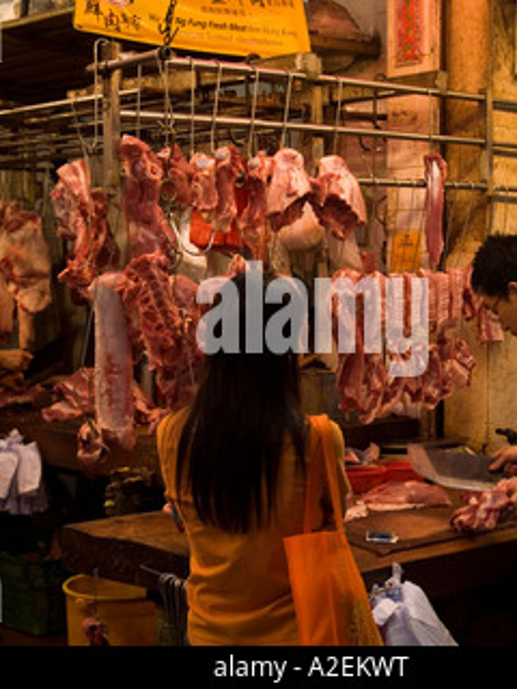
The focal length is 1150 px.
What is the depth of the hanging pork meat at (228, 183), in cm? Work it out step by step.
Opposite edges: (230, 144), (225, 232)
True size ≈ 33.2 cm
Size in the image = √((230 − 225)² + (232 − 144)²) = 88 px
Depth = focal length × true size / size in the image = 1150 × 33.2 / 88 = 433.9 cm
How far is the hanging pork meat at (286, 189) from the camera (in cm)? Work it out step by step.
Opposite edges: (290, 148), (279, 230)
True size ≈ 31.9 cm
Size in the image = √((290 − 279)² + (230 − 148)²) = 83 px
Depth = focal length × true size / size in the image = 1150 × 31.9 / 83 = 442.0 cm
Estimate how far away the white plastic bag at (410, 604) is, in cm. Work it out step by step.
Opposite edges: (393, 564), (446, 646)
True size ≈ 27.6 cm
Size in the image = √((446 − 393)² + (646 − 564)²) = 98 px
Depth = focal length × true size / size in the image = 1150 × 27.6 / 98 = 323.9 cm
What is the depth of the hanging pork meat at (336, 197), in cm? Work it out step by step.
Opposite edges: (325, 155), (348, 238)
True size ≈ 34.4 cm
Size in the image = √((348 − 325)² + (238 − 155)²) = 86 px
Depth = focal length × true size / size in the image = 1150 × 34.4 / 86 = 460.0 cm
